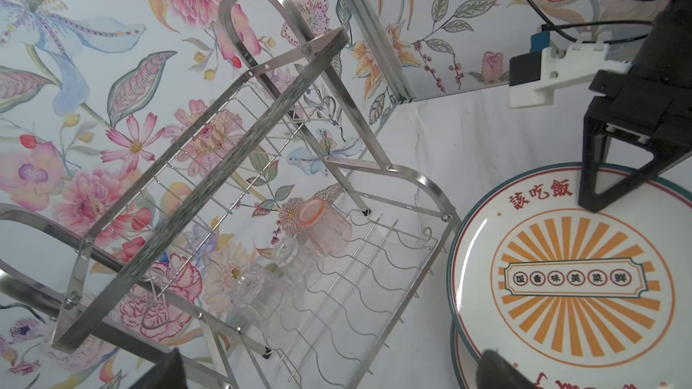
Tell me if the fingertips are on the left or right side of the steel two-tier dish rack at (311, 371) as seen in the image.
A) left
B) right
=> B)
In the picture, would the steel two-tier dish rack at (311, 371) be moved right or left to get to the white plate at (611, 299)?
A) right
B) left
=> A)
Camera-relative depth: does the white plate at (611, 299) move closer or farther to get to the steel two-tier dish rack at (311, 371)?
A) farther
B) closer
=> A)
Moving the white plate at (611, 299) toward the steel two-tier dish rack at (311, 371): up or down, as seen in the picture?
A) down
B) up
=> A)
